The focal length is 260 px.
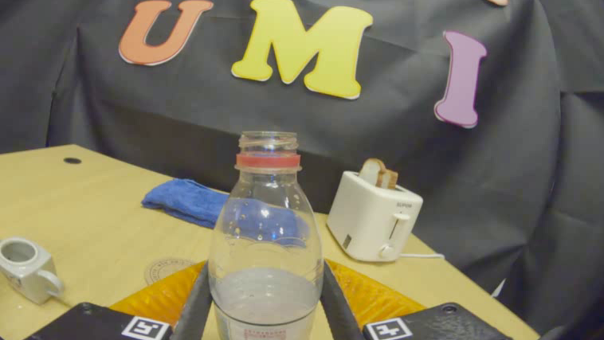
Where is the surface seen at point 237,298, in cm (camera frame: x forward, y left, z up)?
(11.1, 2.9, -7.3)

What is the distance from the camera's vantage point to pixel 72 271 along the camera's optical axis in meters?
0.202

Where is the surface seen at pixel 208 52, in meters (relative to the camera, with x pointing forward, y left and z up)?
(0.700, 0.289, 0.421)

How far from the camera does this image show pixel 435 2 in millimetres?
598

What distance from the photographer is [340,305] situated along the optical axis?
102 millimetres

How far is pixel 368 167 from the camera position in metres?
0.604

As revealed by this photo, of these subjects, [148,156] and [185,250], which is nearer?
[185,250]

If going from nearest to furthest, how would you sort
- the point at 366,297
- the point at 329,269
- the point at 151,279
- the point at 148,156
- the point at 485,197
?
the point at 366,297 → the point at 329,269 → the point at 151,279 → the point at 485,197 → the point at 148,156

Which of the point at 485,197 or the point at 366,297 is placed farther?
the point at 485,197

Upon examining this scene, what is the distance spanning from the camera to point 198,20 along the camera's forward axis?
0.696 m

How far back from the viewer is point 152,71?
72.1 centimetres

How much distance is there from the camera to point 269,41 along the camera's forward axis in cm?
67.6

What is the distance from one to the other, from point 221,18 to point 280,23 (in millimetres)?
213

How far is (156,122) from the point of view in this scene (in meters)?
0.733

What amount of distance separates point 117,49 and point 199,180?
2.344ft

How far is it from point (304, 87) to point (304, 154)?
208mm

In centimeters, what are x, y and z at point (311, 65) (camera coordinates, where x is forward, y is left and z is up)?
(67.4, -3.3, 33.1)

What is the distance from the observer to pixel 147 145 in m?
0.758

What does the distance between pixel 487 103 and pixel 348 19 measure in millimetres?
501

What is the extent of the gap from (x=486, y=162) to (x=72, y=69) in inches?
66.71

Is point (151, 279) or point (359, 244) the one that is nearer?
point (151, 279)

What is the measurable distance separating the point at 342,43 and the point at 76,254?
0.813m

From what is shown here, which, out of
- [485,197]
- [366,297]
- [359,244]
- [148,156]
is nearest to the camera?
[366,297]
